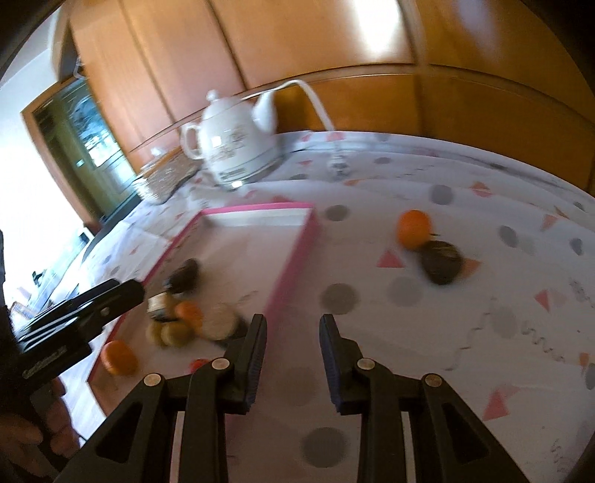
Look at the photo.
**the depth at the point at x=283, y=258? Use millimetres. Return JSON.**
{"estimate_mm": 239}

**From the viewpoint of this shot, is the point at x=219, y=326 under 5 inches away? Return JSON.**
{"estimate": false}

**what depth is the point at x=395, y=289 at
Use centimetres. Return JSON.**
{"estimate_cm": 18.3}

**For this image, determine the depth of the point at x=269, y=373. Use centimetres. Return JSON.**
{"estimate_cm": 16.2}

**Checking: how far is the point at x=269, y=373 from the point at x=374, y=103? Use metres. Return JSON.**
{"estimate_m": 0.432}

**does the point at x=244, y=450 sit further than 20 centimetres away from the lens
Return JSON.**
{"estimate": false}

